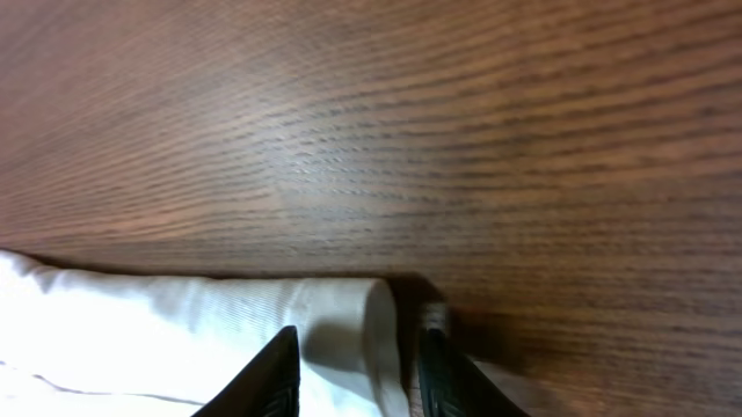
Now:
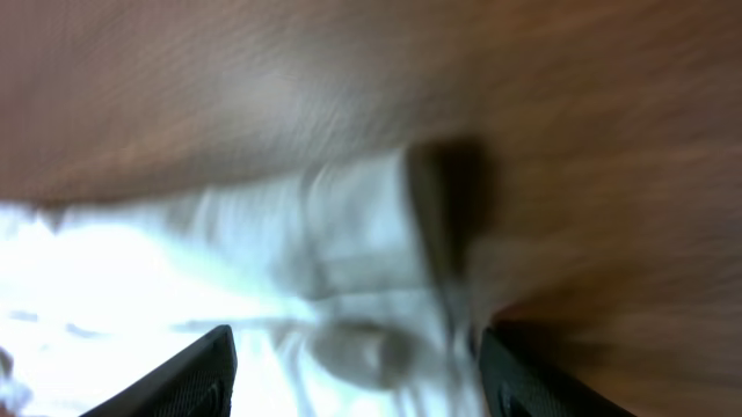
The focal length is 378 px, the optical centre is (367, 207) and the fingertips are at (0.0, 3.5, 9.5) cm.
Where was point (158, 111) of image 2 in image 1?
[158, 198]
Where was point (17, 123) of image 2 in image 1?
[24, 180]
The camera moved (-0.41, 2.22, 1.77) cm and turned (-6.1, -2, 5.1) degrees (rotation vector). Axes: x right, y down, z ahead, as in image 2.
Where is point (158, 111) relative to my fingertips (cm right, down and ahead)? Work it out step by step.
In image 1: (158, 198)
Lens distortion: small
Without the rotation = (158, 198) rotated by (6.1, 2, -5.1) degrees = (172, 176)
Disparity in y = 176 - 111 = 65 px
Pixels from centre = 176 - 207 = -31 px
Depth = (focal length * move down - pixels from centre * move ahead) / disparity = (378 * 2.22 - (-31) * 1.77) / 65 = (839.16 - (-54.87)) / 65 = 894.03 / 65 = 13.8 cm
Right of the camera = (x - centre x) * depth / focal length = (158 - 367) * 13.8 / 378 = -7.6 cm
Down from the camera = (y - centre y) * depth / focal length = (111 - 207) * 13.8 / 378 = -3.5 cm
From the fingertips = (right, down, depth) - fingertips = (-7.6, -3.5, 13.8) - (0.0, 3.5, 9.5) = (-7.6, -7.0, 4.3) cm
Between the fingers? no
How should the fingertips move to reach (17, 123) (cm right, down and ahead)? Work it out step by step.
In image 1: (24, 180)
Lens distortion: small
Without the rotation = (24, 180) rotated by (6.1, 2, -5.1) degrees = (42, 170)
Disparity in y = 170 - 123 = 47 px
Pixels from centre = 170 - 207 = -37 px
Depth = (focal length * move down - pixels from centre * move ahead) / disparity = (378 * 2.22 - (-37) * 1.77) / 47 = (839.16 - (-65.49)) / 47 = 904.65 / 47 = 19.2 cm
Right of the camera ~ -18.0 cm
Down from the camera ~ -4.3 cm
From the fingertips = (right, down, depth) - fingertips = (-18.0, -4.3, 19.2) - (0.0, 3.5, 9.5) = (-18.0, -7.8, 9.7) cm
Between the fingers? no
